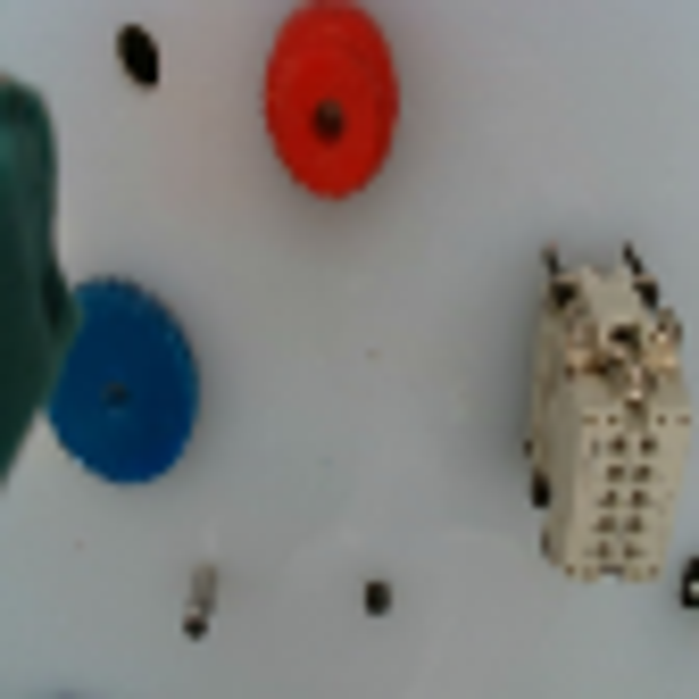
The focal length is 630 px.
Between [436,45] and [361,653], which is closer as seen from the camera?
[436,45]

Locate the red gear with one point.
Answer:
(328, 95)

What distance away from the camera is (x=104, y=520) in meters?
0.340

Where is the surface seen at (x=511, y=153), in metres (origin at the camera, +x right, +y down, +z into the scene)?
(0.074, -0.092, 0.282)

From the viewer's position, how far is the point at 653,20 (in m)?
0.263

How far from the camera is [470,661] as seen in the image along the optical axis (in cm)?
36.5

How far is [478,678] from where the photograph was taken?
1.213ft

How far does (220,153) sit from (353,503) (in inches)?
7.59

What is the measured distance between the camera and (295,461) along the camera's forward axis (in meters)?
0.328

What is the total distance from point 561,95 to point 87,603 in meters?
0.389

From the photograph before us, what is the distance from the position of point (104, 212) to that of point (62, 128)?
0.152 feet

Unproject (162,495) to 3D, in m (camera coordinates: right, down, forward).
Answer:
(-0.106, 0.080, 0.336)

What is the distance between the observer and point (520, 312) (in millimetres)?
307

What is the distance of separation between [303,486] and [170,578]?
4.04 inches

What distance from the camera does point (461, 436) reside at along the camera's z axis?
12.84 inches

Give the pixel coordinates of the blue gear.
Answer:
(128, 386)

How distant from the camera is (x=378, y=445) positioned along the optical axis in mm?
327
